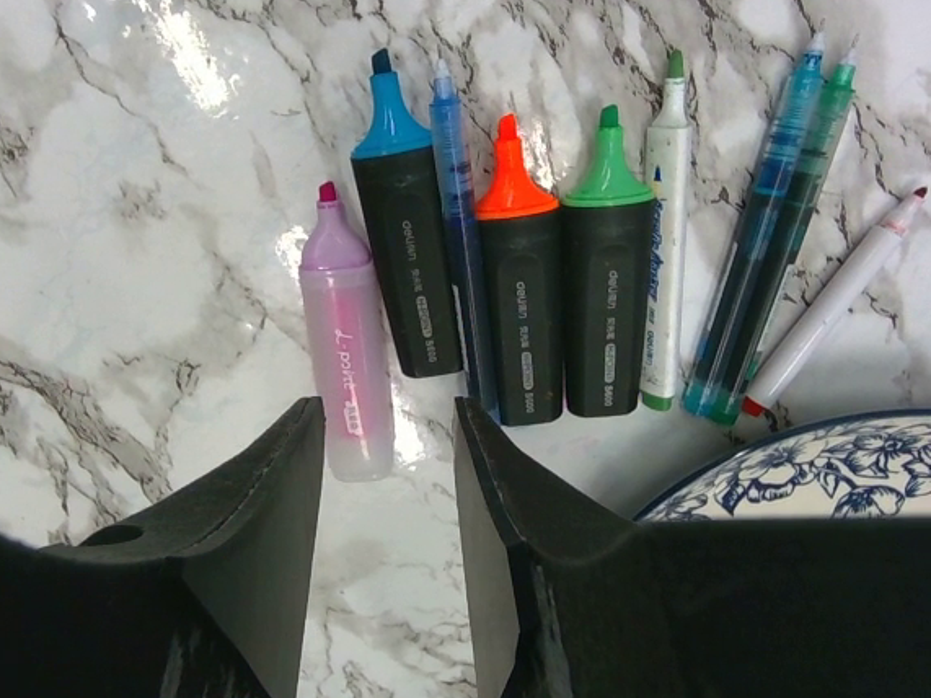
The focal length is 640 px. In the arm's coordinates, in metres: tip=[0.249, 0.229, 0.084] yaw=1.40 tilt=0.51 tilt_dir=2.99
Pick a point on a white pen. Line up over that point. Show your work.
White pen: at (886, 235)
Going straight down, the gripper lands at: (395, 326)
Offset right in the picture: about 0.151 m
Offset up in the picture: about 0.028 m
Picture right, in the arm's axes = (cos(yaw), sin(yaw)) = (cos(1.40), sin(1.40)) = (0.170, 0.985)
Picture up, in the arm's axes = (-sin(yaw), cos(yaw)) = (-0.985, 0.170)
Move = offset right * picture right + offset up * picture up = 0.151 * (0.170, 0.985) + 0.028 * (-0.985, 0.170) = (-0.002, 0.153) m
New position = tip + move = (0.249, 0.229) + (-0.002, 0.153) = (0.247, 0.382) m
Length of the move = sqrt((-0.002)^2 + 0.153^2) = 0.153 m
Already lined up (within 0.02 m)? 0.153 >= 0.02, so no
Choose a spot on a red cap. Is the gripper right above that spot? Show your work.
Red cap: at (512, 198)
Going straight down, the gripper lands at: (395, 326)
Offset right in the picture: about 0.034 m
Offset up in the picture: about 0.041 m
Picture right, in the arm's axes = (cos(yaw), sin(yaw)) = (cos(1.40), sin(1.40)) = (0.170, 0.985)
Picture up, in the arm's axes = (-sin(yaw), cos(yaw)) = (-0.985, 0.170)
Move = offset right * picture right + offset up * picture up = 0.034 * (0.170, 0.985) + 0.041 * (-0.985, 0.170) = (-0.035, 0.040) m
New position = tip + move = (0.249, 0.229) + (-0.035, 0.040) = (0.214, 0.269) m
Length of the move = sqrt((-0.035)^2 + 0.040^2) = 0.053 m
Lined up (within 0.02 m)? 0.053 >= 0.02, so no
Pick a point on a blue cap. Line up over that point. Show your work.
Blue cap: at (397, 132)
Going straight down, the gripper lands at: (395, 326)
Offset right in the picture: about 0.002 m
Offset up in the picture: about 0.059 m
Picture right, in the arm's axes = (cos(yaw), sin(yaw)) = (cos(1.40), sin(1.40)) = (0.170, 0.985)
Picture up, in the arm's axes = (-sin(yaw), cos(yaw)) = (-0.985, 0.170)
Move = offset right * picture right + offset up * picture up = 0.002 * (0.170, 0.985) + 0.059 * (-0.985, 0.170) = (-0.058, 0.012) m
New position = tip + move = (0.249, 0.229) + (-0.058, 0.012) = (0.191, 0.241) m
Length of the move = sqrt((-0.058)^2 + 0.012^2) = 0.059 m
Already lined up (within 0.02 m)? 0.059 >= 0.02, so no
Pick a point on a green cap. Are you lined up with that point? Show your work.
Green cap: at (610, 185)
Going straight down, the gripper lands at: (395, 326)
Offset right in the picture: about 0.062 m
Offset up in the picture: about 0.045 m
Picture right, in the arm's axes = (cos(yaw), sin(yaw)) = (cos(1.40), sin(1.40)) = (0.170, 0.985)
Picture up, in the arm's axes = (-sin(yaw), cos(yaw)) = (-0.985, 0.170)
Move = offset right * picture right + offset up * picture up = 0.062 * (0.170, 0.985) + 0.045 * (-0.985, 0.170) = (-0.034, 0.069) m
New position = tip + move = (0.249, 0.229) + (-0.034, 0.069) = (0.215, 0.298) m
Length of the move = sqrt((-0.034)^2 + 0.069^2) = 0.077 m
Lined up (within 0.02 m)? 0.077 >= 0.02, so no
